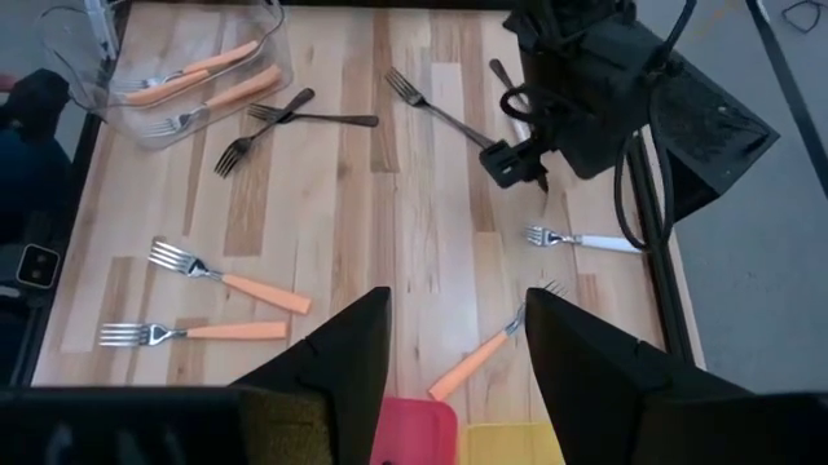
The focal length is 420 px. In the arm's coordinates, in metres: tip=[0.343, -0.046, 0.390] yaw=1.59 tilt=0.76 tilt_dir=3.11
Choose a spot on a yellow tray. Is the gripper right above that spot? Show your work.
Yellow tray: at (496, 444)
Where the gripper would land: (409, 387)
Offset right in the picture ≈ 0.095 m
Offset up in the picture ≈ -0.058 m
Picture right, in the arm's axes = (cos(yaw), sin(yaw)) = (cos(1.59), sin(1.59)) = (-0.019, 1.000)
Picture up, in the arm's axes = (-sin(yaw), cos(yaw)) = (-1.000, -0.019)
Move = offset right × picture right + offset up × picture up = 0.095 × (-0.019, 1.000) + (-0.058) × (-1.000, -0.019) = (0.056, 0.096) m
Target = tip + move = (0.343, -0.046) + (0.056, 0.096) = (0.399, 0.050) m
Distance to move = √(0.056² + 0.096²) = 0.111 m
Lined up (within 0.02 m)? 0.111 ≥ 0.02, so no
